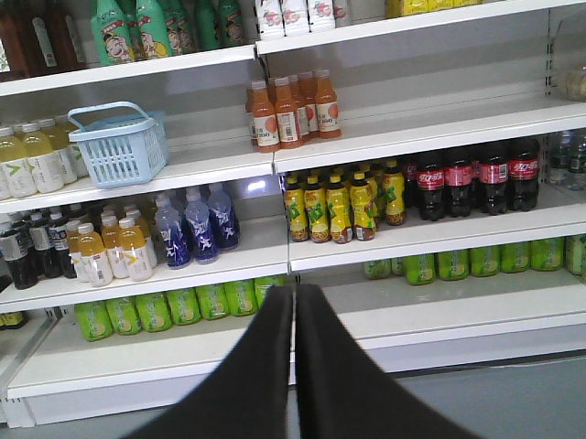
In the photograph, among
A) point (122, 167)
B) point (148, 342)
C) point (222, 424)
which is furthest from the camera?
point (148, 342)

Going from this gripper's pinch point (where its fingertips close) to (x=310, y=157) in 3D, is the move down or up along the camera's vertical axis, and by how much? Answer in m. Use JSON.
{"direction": "up", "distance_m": 0.157}

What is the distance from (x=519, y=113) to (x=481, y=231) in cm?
34.2

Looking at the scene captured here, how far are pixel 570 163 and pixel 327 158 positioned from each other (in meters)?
0.84

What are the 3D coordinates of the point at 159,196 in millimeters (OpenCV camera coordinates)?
(-382, -30, 1311)

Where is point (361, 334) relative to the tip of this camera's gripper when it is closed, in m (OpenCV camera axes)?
(0.202, 0.345, 1.210)

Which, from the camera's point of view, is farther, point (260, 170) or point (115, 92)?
point (115, 92)

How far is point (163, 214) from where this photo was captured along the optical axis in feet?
4.30

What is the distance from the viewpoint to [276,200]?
1.61 m

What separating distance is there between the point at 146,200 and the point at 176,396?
0.61 metres

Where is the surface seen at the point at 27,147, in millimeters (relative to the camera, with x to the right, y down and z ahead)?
(-689, -154, 1187)

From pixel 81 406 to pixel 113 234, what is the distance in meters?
0.56

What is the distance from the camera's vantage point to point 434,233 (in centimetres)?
130.8

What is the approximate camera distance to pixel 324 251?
1304mm

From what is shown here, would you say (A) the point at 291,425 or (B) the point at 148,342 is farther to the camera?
(B) the point at 148,342

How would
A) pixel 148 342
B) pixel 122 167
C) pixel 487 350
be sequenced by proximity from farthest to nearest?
pixel 148 342 → pixel 487 350 → pixel 122 167

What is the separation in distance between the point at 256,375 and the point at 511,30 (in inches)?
62.87

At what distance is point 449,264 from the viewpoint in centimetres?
149.5

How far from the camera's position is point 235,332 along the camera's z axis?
1444mm

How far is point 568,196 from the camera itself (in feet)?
4.63

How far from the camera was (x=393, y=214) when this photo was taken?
54.42 inches

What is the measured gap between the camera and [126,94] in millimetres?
1474

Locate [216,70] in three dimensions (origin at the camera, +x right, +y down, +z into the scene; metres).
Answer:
(-0.241, -0.433, 1.446)

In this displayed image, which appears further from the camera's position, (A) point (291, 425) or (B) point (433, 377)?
(B) point (433, 377)

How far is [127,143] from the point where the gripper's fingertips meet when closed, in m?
1.10

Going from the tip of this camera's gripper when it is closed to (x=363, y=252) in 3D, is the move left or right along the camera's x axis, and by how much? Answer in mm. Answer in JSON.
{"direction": "right", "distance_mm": 199}

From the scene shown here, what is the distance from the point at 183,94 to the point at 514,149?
3.375 feet
